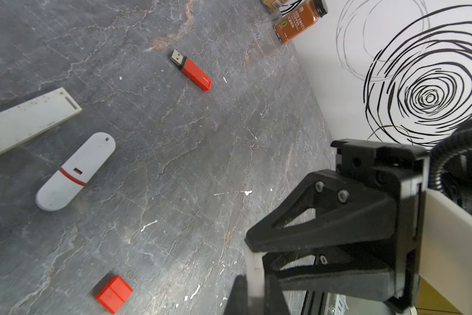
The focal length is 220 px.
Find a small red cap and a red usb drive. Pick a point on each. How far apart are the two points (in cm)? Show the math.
Small red cap: pixel (117, 291), depth ≈ 15.2 cm
Red usb drive: pixel (185, 64), depth ≈ 24.9 cm
Gap across the image ≈ 18.6 cm
Depth gap = 24.9 - 15.2 = 9.7 cm
Total distance = sqrt(gap across the image^2 + depth gap^2) = sqrt(18.6^2 + 9.7^2) = 21.0 cm
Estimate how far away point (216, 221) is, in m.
0.24
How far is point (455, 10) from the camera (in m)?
0.46
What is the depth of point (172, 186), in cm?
21.1
